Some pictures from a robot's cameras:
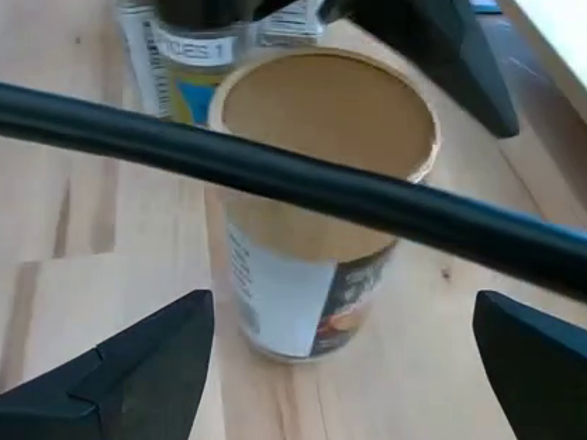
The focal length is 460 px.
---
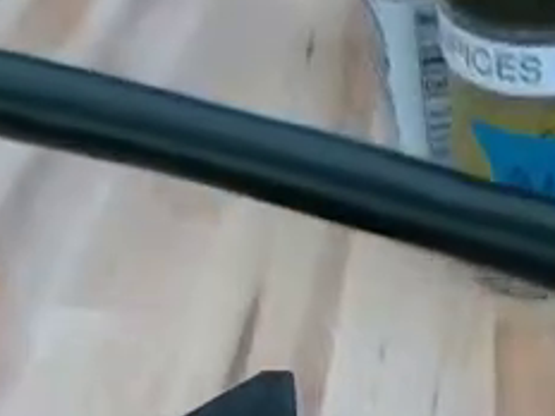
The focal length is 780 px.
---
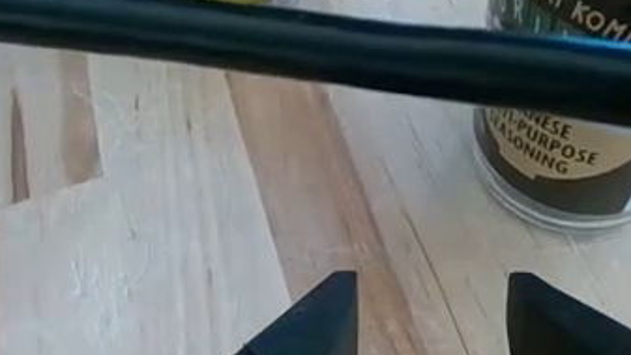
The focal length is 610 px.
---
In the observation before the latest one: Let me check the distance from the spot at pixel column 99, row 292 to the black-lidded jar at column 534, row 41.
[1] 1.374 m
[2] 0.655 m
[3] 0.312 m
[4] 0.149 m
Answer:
4
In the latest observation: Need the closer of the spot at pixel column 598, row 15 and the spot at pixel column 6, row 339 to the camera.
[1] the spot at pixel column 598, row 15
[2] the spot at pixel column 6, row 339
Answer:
1
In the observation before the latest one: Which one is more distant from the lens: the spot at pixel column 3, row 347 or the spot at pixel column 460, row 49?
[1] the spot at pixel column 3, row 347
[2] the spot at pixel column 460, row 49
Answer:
1
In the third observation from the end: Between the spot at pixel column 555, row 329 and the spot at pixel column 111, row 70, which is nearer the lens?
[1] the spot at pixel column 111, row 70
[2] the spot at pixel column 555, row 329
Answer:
2
